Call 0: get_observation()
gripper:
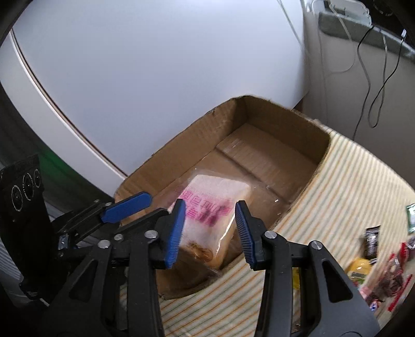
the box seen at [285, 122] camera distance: 20.6 cm
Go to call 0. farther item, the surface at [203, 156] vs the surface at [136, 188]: the surface at [203, 156]
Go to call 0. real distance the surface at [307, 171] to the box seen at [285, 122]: 7.6 cm
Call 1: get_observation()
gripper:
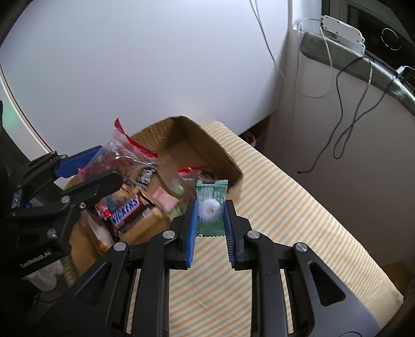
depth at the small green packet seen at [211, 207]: 11.5 cm
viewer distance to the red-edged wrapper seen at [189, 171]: 23.3 cm
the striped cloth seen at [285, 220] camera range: 19.7 cm
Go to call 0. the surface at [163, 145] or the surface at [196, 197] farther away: the surface at [163, 145]
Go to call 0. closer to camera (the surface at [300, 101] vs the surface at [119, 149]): the surface at [119, 149]
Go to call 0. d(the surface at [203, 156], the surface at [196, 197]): 10.4 cm
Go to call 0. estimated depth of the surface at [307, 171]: 19.2 cm
